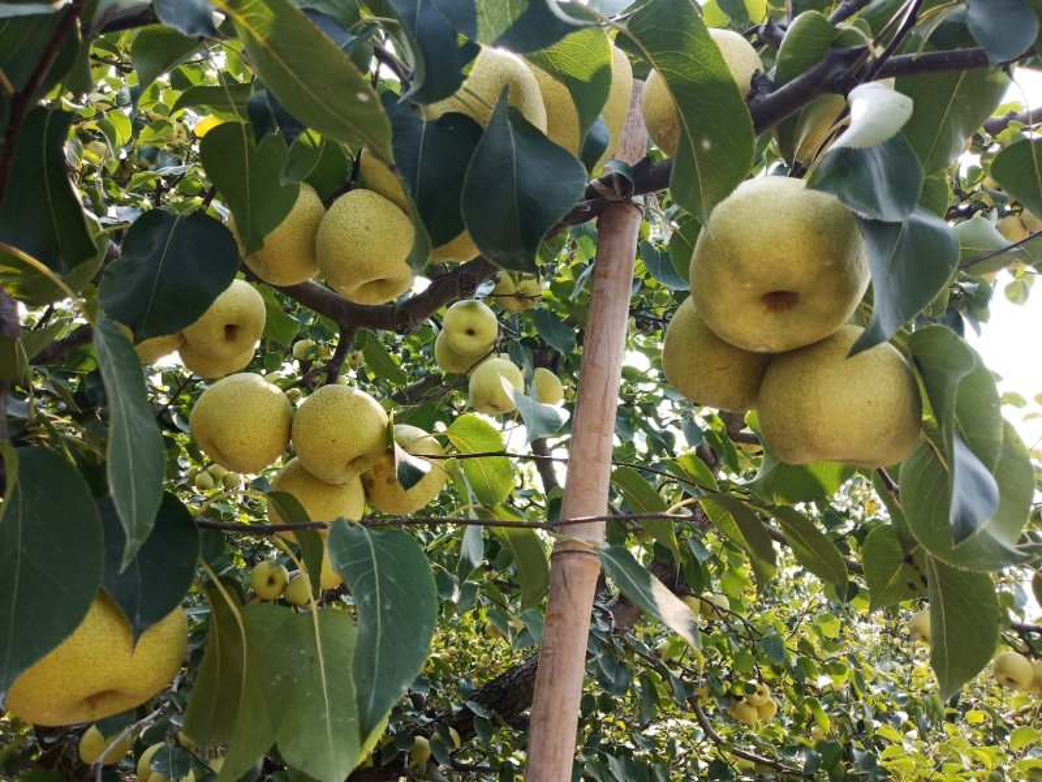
Question: Which is closest to the camera between the ripe pear located at (100,669) and the green leaf located at (130,438)?
Answer: the green leaf

Question: Say the depth of the pear cluster located at (789,330).
Answer: 0.581 m

Question: Longest side of the green leaf located at (130,438) — how long?
Answer: 0.085 m

Question: would the pear cluster located at (789,330) be more than 0.06 m across
Write 1 for yes and 0 for no.
Answer: 1

Question: What's the range from the camera to the green pear located at (778,266)?
Answer: 0.557 m

